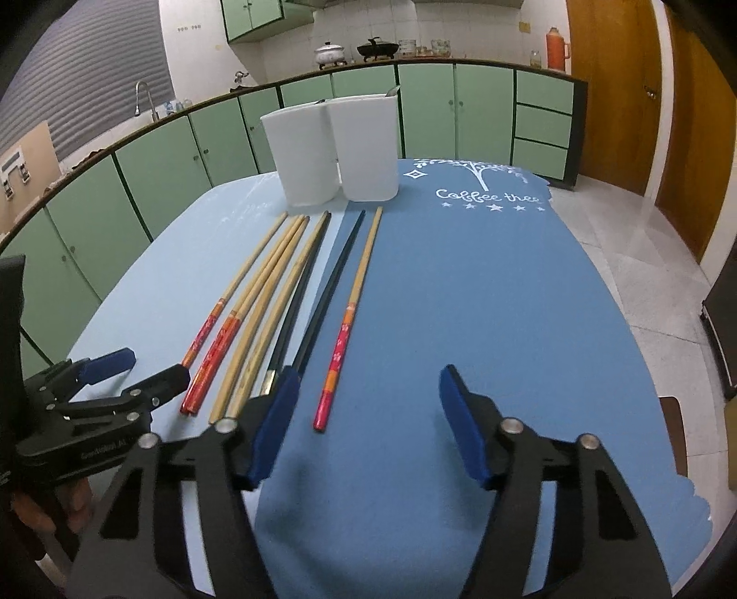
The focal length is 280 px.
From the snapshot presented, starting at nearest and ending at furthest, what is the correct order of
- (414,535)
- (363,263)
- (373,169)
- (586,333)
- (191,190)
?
(414,535)
(586,333)
(363,263)
(373,169)
(191,190)

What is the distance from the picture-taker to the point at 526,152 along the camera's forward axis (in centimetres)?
141.8

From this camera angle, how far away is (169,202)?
46.97 inches

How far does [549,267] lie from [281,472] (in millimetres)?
249

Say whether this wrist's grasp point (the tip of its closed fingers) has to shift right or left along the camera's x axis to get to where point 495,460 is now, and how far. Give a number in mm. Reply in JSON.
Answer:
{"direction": "right", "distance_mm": 33}

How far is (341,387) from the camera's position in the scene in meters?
0.16

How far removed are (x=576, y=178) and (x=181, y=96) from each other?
2.90m

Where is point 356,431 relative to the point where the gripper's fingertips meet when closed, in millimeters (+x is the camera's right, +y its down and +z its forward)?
(-8, 31, 7)

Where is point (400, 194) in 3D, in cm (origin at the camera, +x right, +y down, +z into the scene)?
(3.7, -12.9, 32.5)

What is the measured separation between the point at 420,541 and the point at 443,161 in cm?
46.4

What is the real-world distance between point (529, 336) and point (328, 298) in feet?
0.47

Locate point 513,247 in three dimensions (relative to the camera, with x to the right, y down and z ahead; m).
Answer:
(0.132, -0.050, 0.232)

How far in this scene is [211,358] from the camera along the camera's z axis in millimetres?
173

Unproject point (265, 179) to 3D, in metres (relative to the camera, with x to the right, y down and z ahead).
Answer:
(-0.181, -0.209, 0.432)

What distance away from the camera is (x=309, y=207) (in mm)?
329

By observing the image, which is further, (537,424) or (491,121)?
(491,121)

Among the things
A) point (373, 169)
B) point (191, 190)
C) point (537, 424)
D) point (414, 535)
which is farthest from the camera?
point (191, 190)

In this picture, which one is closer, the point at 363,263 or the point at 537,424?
the point at 537,424

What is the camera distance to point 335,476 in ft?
0.39

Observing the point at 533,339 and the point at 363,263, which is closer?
the point at 533,339

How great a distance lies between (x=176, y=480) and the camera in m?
0.06

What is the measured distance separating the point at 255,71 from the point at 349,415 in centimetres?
308.4

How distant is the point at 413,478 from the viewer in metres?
0.12

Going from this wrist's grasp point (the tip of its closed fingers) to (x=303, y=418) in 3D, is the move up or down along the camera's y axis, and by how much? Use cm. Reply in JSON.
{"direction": "down", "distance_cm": 2.8}

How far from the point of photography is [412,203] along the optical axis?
30.5 cm

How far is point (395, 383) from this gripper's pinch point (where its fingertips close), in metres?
0.03

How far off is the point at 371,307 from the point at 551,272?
0.16m
